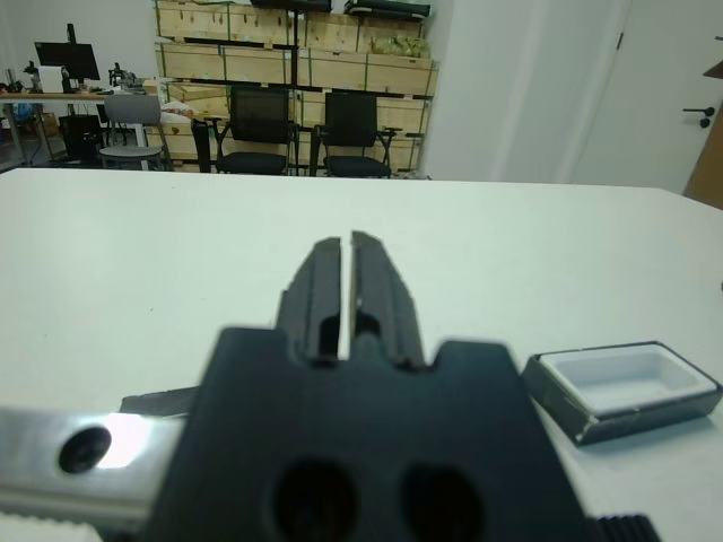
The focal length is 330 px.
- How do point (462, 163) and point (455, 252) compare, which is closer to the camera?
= point (455, 252)
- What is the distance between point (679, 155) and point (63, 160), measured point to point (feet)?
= 14.8
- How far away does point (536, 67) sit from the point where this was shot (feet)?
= 7.3
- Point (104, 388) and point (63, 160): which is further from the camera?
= point (63, 160)
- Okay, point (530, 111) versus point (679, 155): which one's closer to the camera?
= point (679, 155)
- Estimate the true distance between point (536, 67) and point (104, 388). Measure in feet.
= 9.5
